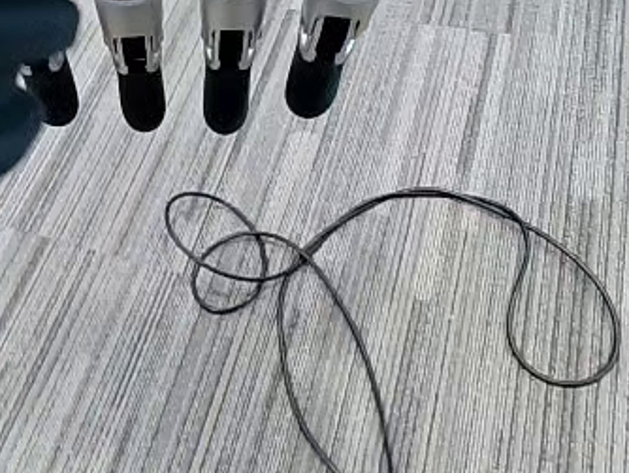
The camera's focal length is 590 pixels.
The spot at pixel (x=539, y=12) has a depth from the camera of 96.5 cm.
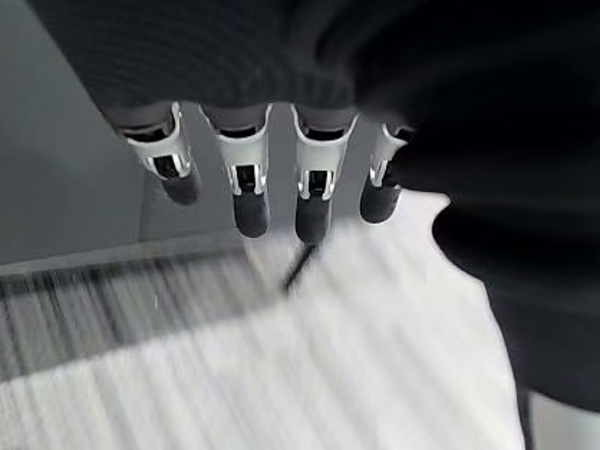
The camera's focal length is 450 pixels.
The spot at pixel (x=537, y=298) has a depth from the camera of 6.4 cm.
